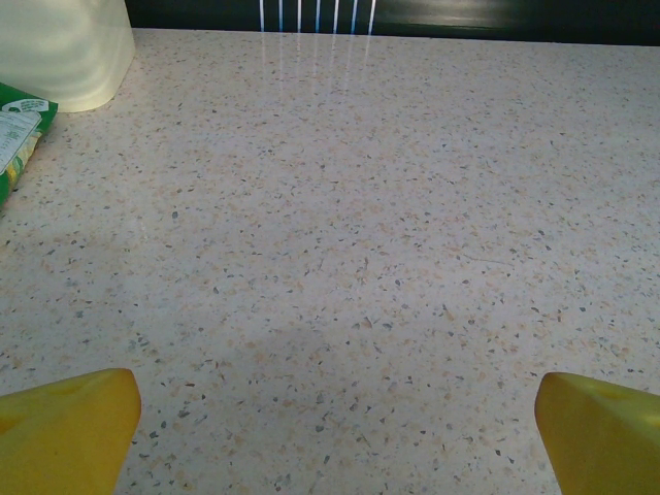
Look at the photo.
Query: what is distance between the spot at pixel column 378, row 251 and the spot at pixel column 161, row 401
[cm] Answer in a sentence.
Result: The Euclidean distance from the spot at pixel column 378, row 251 to the spot at pixel column 161, row 401 measures 12.5 cm.
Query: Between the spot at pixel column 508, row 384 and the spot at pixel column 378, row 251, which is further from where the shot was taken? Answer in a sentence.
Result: Measured from the camera, the farther of the spot at pixel column 378, row 251 and the spot at pixel column 508, row 384 is the spot at pixel column 378, row 251.
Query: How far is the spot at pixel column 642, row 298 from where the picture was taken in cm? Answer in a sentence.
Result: The spot at pixel column 642, row 298 lies at roughly 21.0 cm from the camera.
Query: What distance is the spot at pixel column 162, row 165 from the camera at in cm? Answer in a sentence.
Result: The depth of the spot at pixel column 162, row 165 is 24.7 cm.
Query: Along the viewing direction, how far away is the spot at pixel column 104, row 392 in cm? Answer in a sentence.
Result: The spot at pixel column 104, row 392 appears at a camera distance of 8.1 cm.
